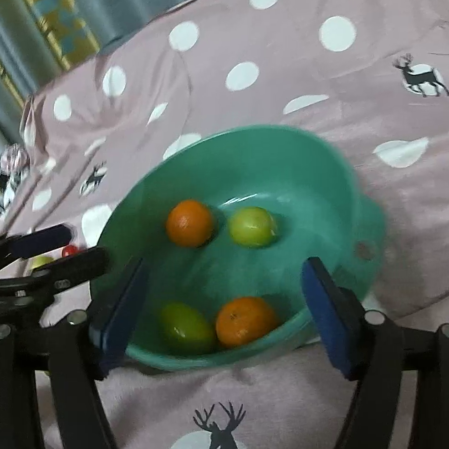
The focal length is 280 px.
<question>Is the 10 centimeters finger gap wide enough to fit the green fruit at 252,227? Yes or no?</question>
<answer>Yes.</answer>
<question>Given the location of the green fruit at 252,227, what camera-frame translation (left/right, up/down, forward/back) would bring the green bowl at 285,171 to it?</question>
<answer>Left by 3.2 centimeters, down by 4.7 centimeters, back by 2.2 centimeters.</answer>
